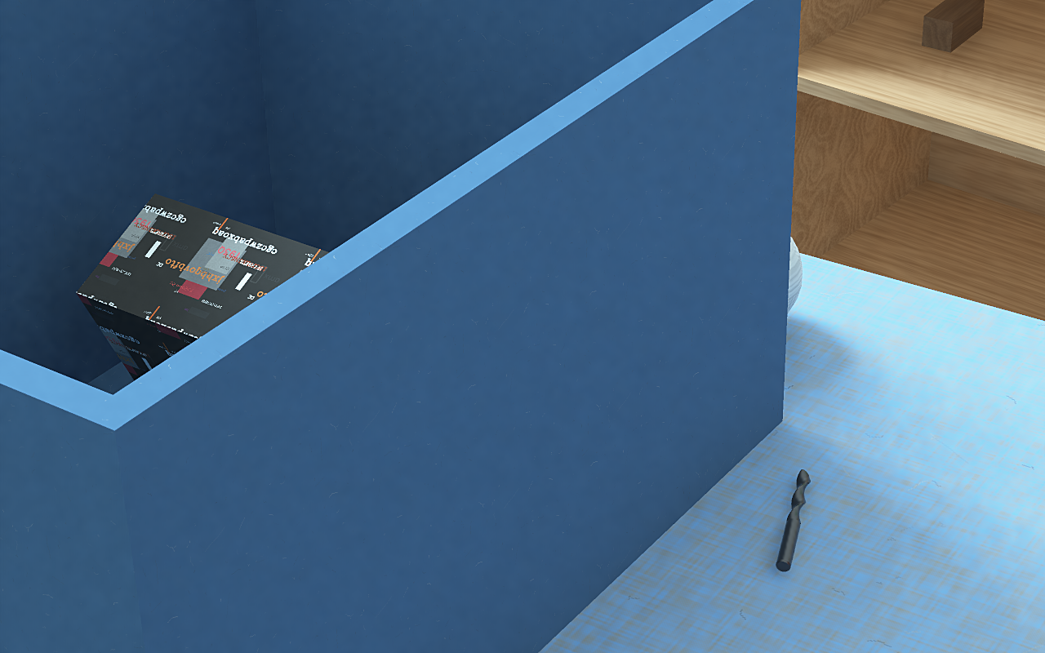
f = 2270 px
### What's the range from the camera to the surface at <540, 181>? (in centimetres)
79.5 cm

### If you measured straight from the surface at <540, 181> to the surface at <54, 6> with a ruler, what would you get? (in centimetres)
29.1 cm

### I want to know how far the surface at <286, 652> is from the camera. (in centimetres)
74.5 cm

